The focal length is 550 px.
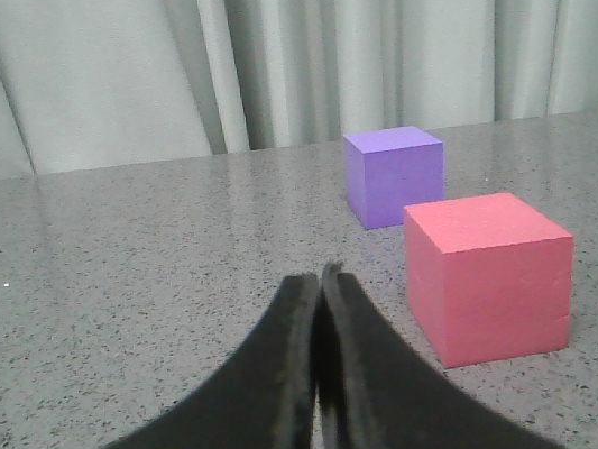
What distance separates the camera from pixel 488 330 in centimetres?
25.1

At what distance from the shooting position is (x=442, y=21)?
24.60 inches

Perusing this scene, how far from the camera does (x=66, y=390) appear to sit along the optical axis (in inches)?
10.74

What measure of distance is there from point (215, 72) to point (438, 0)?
0.27 metres

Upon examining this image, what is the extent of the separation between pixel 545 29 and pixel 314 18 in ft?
0.90

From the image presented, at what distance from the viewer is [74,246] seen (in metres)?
0.43

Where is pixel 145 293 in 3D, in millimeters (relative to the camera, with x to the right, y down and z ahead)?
(-96, 43, 352)

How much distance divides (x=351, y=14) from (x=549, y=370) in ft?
1.54

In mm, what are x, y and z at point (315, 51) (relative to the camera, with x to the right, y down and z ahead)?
(20, -206, 640)

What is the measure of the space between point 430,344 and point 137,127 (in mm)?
466

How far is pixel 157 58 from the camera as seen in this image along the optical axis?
60.0 centimetres

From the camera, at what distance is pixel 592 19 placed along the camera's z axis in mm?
636

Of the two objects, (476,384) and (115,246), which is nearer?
(476,384)

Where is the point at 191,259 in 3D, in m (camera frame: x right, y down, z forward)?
(-0.075, 0.024, 0.390)

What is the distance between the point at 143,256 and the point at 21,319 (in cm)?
8.9

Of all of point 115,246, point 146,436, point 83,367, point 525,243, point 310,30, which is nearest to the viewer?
point 146,436

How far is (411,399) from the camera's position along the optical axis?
2.85 inches

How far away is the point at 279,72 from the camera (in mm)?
620

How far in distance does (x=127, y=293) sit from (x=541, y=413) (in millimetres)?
244

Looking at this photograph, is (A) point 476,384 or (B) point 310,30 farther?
(B) point 310,30

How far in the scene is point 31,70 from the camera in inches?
23.51

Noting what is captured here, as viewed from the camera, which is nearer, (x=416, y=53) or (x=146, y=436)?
(x=146, y=436)

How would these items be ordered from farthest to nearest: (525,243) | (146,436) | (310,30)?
(310,30) → (525,243) → (146,436)
